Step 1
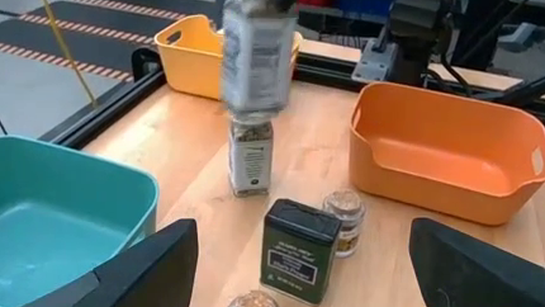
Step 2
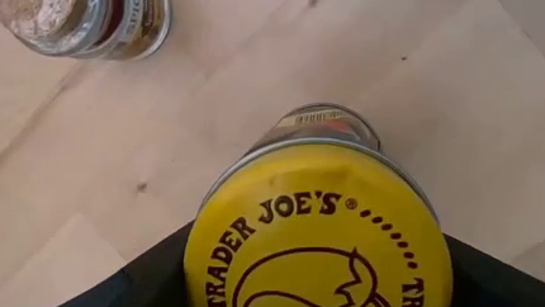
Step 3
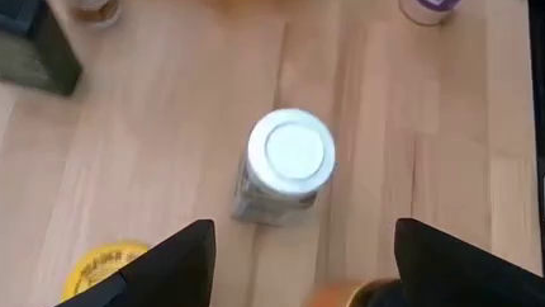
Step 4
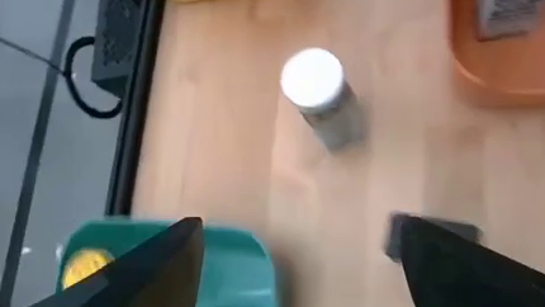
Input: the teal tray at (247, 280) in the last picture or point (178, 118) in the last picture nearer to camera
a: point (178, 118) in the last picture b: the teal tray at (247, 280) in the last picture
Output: b
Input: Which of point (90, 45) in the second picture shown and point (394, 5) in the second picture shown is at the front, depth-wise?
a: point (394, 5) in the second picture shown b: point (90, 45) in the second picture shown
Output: b
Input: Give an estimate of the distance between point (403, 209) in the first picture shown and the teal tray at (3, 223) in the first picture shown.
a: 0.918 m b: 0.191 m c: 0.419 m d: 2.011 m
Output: c
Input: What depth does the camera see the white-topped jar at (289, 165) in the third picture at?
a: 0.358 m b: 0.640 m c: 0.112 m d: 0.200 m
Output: d
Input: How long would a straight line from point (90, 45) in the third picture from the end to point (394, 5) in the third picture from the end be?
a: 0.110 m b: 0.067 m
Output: a
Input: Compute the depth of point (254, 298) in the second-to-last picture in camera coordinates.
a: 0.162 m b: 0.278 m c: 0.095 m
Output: b
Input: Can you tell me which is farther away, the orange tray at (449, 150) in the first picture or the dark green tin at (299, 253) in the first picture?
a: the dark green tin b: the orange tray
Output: b
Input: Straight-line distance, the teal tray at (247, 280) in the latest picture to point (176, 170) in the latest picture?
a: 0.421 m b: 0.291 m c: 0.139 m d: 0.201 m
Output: c
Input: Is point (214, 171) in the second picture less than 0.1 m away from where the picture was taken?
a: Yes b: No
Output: b
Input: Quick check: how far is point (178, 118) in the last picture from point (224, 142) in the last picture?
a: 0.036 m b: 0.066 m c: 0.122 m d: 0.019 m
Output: b
